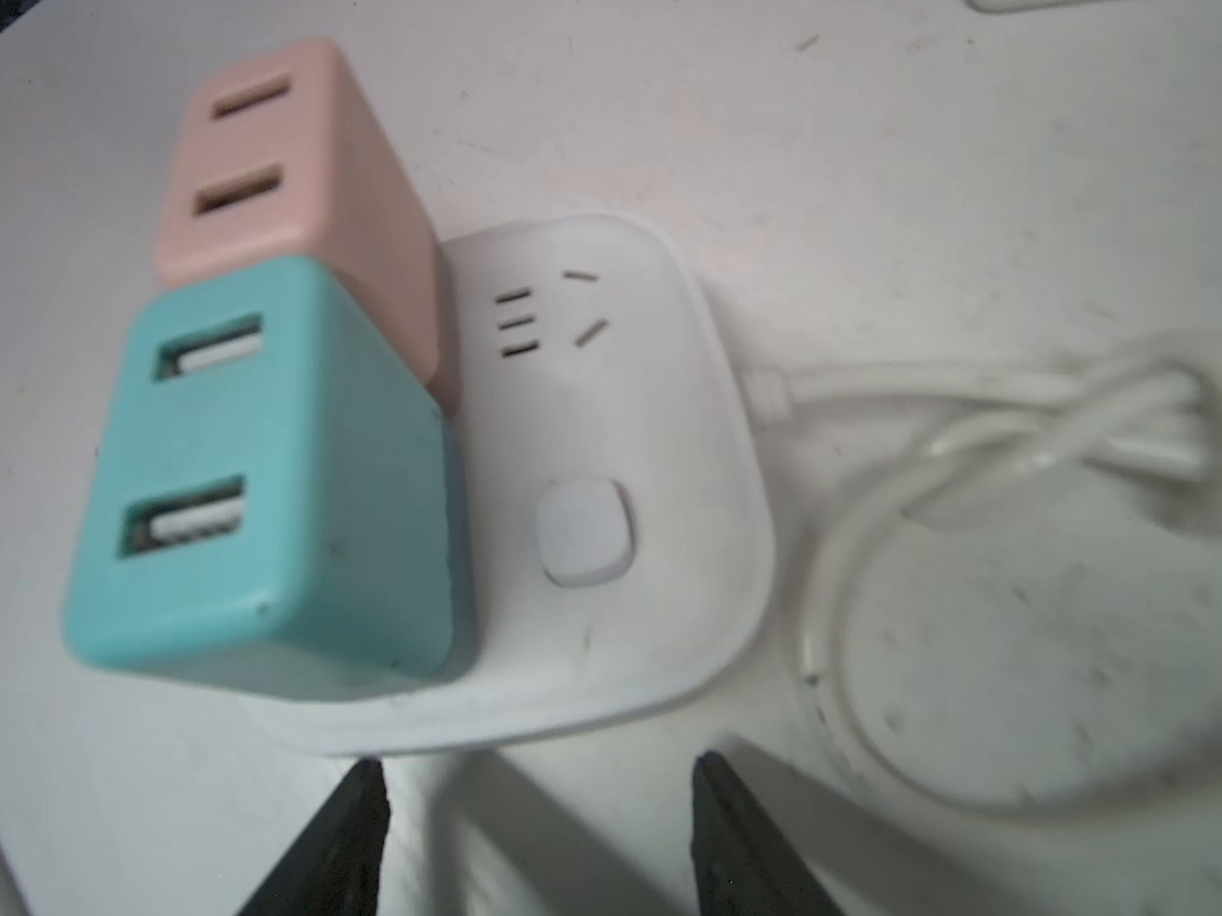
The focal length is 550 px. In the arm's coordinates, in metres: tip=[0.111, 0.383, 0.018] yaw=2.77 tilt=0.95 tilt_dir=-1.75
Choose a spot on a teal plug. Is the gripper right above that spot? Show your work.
Teal plug: pixel (275, 548)
Where the gripper would land: (548, 779)
Offset right in the picture ≈ -0.010 m
Offset up in the picture ≈ 0.021 m
Picture right, in the arm's axes = (cos(yaw), sin(yaw)) = (cos(2.77), sin(2.77)) = (-0.932, 0.363)
Picture up, in the arm's axes = (-sin(yaw), cos(yaw)) = (-0.363, -0.932)
Move = offset right · picture right + offset up · picture up = -0.010 · (-0.932, 0.363) + 0.021 · (-0.363, -0.932) = (0.002, -0.023) m
New position = tip + move = (0.111, 0.383) + (0.002, -0.023) = (0.113, 0.360) m
Distance to move = √(0.002² + (-0.023)²) = 0.023 m
Lined up (within 0.02 m)? 0.023 ≥ 0.02, so no
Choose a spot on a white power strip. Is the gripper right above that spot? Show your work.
White power strip: pixel (599, 377)
Where the gripper would land: (548, 779)
Offset right in the picture ≈ 0.018 m
Offset up in the picture ≈ 0.064 m
Picture right, in the arm's axes = (cos(yaw), sin(yaw)) = (cos(2.77), sin(2.77)) = (-0.932, 0.363)
Picture up, in the arm's axes = (-sin(yaw), cos(yaw)) = (-0.363, -0.932)
Move = offset right · picture right + offset up · picture up = 0.018 · (-0.932, 0.363) + 0.064 · (-0.363, -0.932) = (-0.040, -0.053) m
New position = tip + move = (0.111, 0.383) + (-0.040, -0.053) = (0.071, 0.330) m
Distance to move = √((-0.040)² + (-0.053)²) = 0.066 m
Lined up (within 0.02 m)? 0.066 ≥ 0.02, so no
